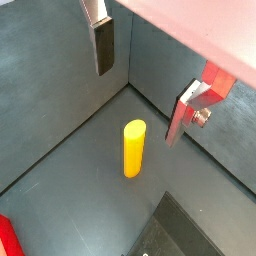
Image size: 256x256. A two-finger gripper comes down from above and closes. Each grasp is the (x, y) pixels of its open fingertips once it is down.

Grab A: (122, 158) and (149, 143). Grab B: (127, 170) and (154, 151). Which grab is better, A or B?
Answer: A

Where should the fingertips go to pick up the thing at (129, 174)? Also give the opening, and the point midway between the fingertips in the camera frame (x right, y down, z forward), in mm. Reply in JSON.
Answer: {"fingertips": [[111, 145], [156, 146]], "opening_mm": 72, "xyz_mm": [14, 20, 249]}

